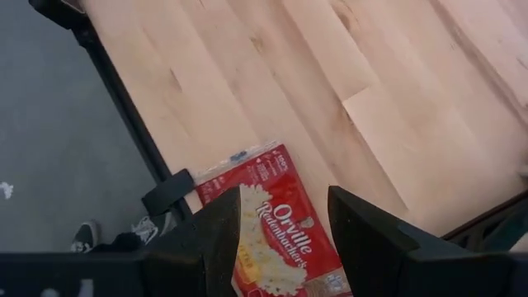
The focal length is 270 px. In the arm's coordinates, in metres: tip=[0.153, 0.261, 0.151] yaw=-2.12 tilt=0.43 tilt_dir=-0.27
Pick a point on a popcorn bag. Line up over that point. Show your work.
Popcorn bag: at (289, 263)
Spot straight below the gripper: (293, 177)
Error right in the picture ≈ -0.005 m
Error up in the picture ≈ -0.083 m
Picture right, in the arm's axes = (cos(yaw), sin(yaw)) = (cos(-2.12), sin(-2.12)) = (-0.522, -0.853)
Picture up, in the arm's axes = (-sin(yaw), cos(yaw)) = (0.853, -0.522)
Move = error right * picture right + error up * picture up = -0.005 * (-0.522, -0.853) + (-0.083) * (0.853, -0.522) = (-0.068, 0.048) m
New position = tip + move = (0.153, 0.261) + (-0.068, 0.048) = (0.085, 0.309) m
Length of the move = sqrt((-0.068)^2 + 0.048^2) = 0.083 m
Lined up before the move (within 0.02 m)? 0.083 >= 0.02, so no
